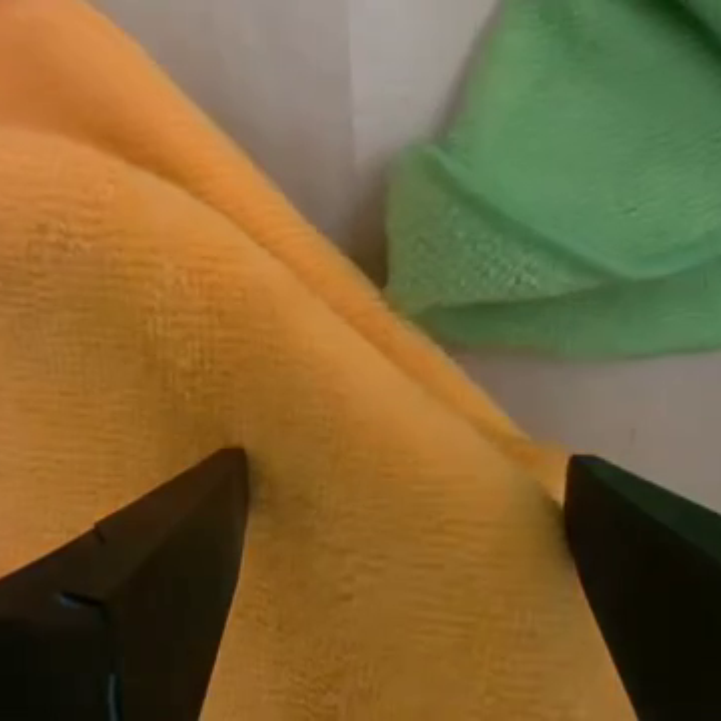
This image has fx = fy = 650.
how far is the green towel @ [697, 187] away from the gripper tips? approx 7.1 cm
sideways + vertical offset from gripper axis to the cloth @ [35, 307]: You'd go 6.4 cm to the left and 2.6 cm up.
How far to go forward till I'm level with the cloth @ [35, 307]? That'd be 1.0 cm.
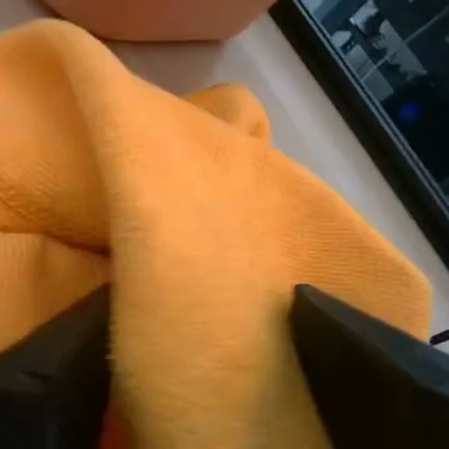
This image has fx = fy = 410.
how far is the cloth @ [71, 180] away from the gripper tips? approx 4.8 cm
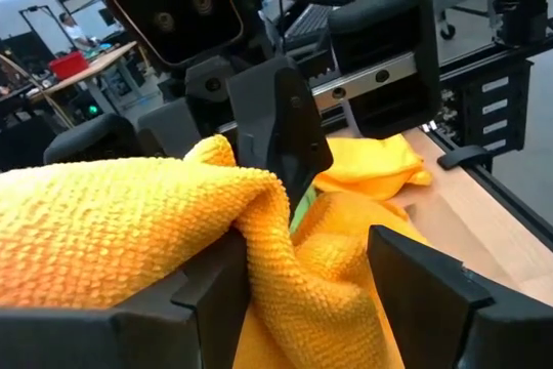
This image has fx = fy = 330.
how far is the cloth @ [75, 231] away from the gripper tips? approx 6.8 cm
